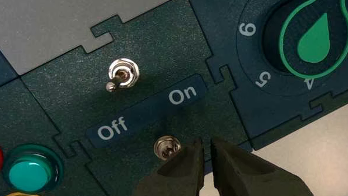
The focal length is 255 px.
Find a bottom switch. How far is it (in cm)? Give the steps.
Pixel: (167, 148)
Opposite edges: (156, 155), (176, 138)
Size in the image = √((176 - 156)² + (155 - 138)²) = 26 px
True size ≈ 1.6 cm
Distance = focal length · true size / size in the image = 255 · 1.6 / 26 = 15.7 cm
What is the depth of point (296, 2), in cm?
13.1
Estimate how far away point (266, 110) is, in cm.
16.2
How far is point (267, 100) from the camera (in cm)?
16.0
